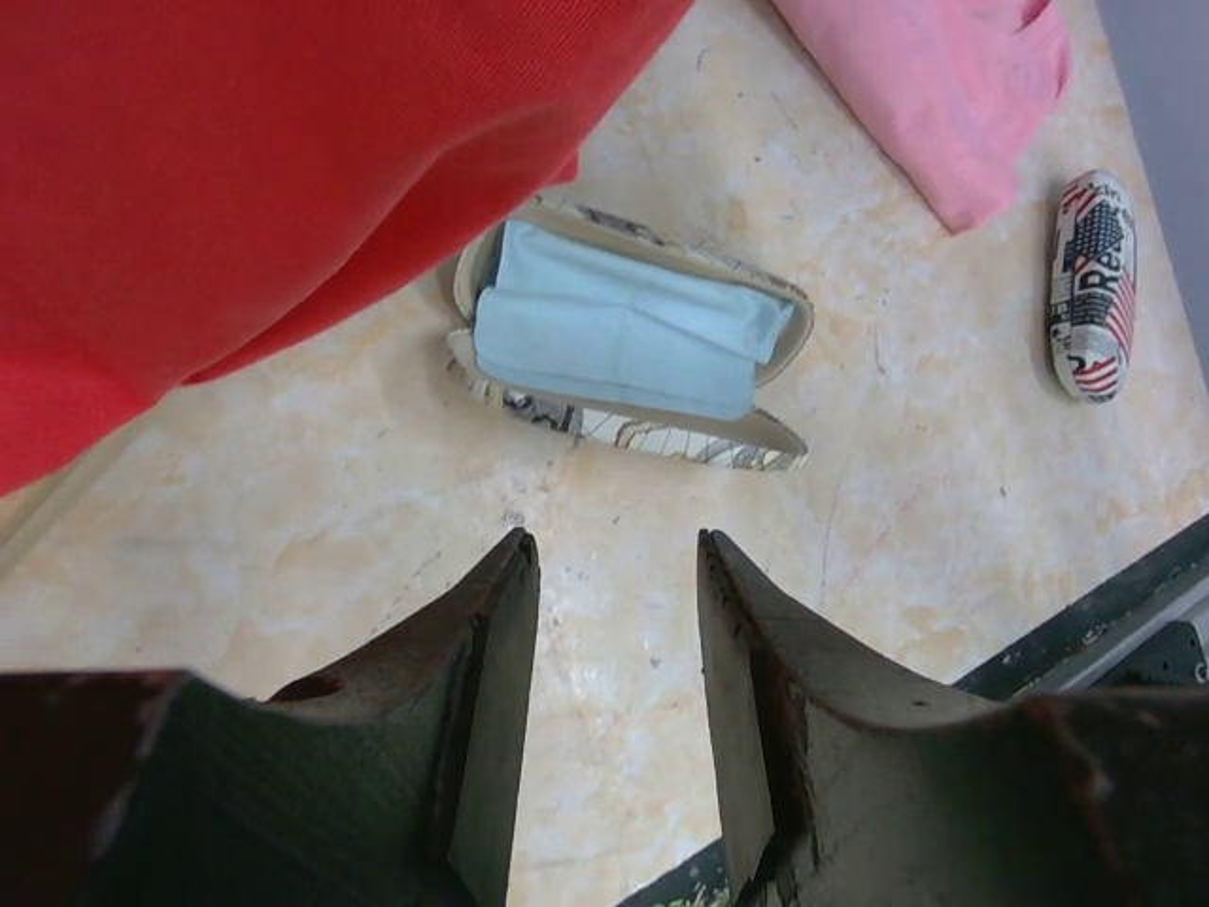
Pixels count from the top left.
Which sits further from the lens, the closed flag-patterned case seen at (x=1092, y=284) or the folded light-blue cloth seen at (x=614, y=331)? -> closed flag-patterned case
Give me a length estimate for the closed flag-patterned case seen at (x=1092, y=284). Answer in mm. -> 155
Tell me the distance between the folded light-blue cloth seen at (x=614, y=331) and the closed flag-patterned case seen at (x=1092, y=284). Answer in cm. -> 34.4
